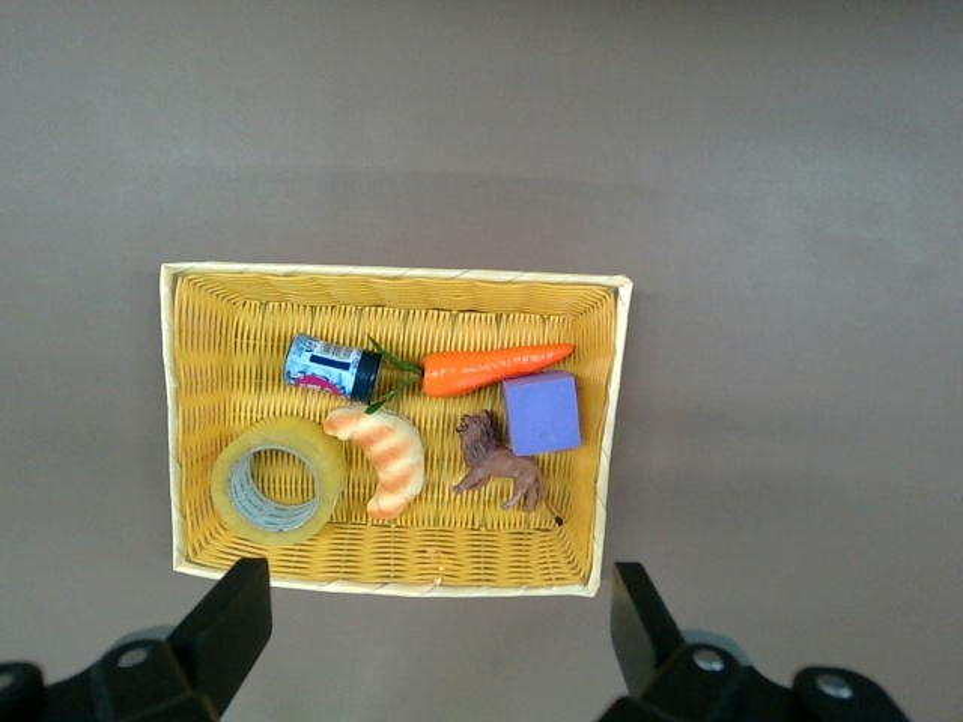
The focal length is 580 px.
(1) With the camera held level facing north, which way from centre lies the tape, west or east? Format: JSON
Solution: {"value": "west"}
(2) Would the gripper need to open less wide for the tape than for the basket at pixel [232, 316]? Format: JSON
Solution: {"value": "yes"}
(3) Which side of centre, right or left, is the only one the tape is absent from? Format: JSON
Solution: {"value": "right"}
